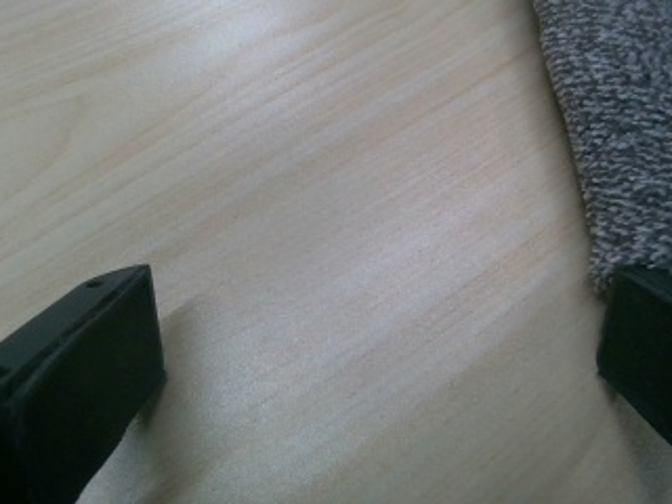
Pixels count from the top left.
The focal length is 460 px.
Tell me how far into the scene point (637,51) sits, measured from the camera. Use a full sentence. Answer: The distance between the lens and point (637,51) is 0.102 m.
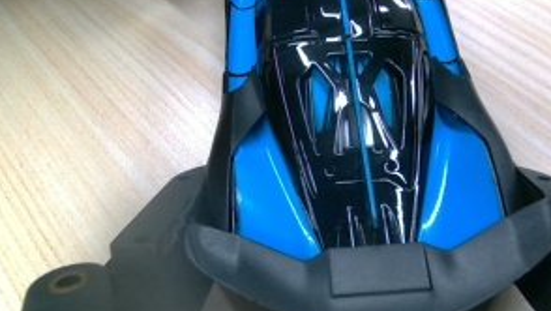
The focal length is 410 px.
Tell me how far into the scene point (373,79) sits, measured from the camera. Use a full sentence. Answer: The distance between the lens and point (373,79) is 0.078 m.
